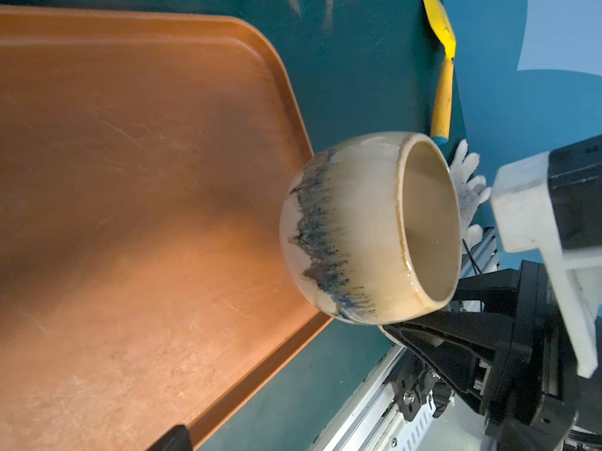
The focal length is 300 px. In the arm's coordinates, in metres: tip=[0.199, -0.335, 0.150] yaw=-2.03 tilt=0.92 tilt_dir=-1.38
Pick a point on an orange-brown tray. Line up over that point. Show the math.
Orange-brown tray: pixel (112, 147)
Spot straight below the gripper: (180, 354)
Offset right in the image ≈ -0.037 m
Offset up in the image ≈ 0.109 m
Image right, in the arm's axes = (cos(yaw), sin(yaw)) = (cos(-2.03), sin(-2.03)) = (-0.443, -0.896)
Image up, in the arm's axes = (-sin(yaw), cos(yaw)) = (0.896, -0.443)
Move = offset right × image right + offset up × image up = -0.037 × (-0.443, -0.896) + 0.109 × (0.896, -0.443) = (0.114, -0.015) m
Goal = tip + move = (0.199, -0.335) + (0.114, -0.015) = (0.313, -0.350) m
Length of the move = √(0.114² + (-0.015)²) = 0.115 m
Lined up before the move (within 0.02 m)? 0.115 ≥ 0.02, so no
